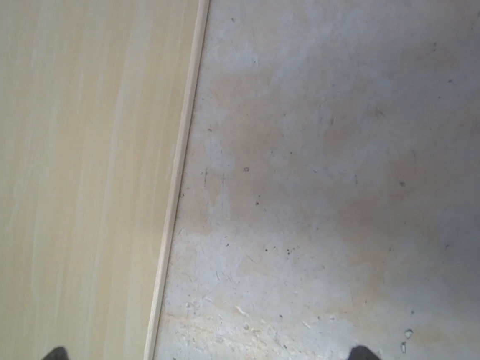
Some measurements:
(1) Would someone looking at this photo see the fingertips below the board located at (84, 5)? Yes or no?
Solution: Yes.
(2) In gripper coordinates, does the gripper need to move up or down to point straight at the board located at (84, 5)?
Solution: Up.
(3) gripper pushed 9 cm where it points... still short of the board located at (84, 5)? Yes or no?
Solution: Yes.
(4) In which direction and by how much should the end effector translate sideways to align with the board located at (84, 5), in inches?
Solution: 4.0 in to the left.
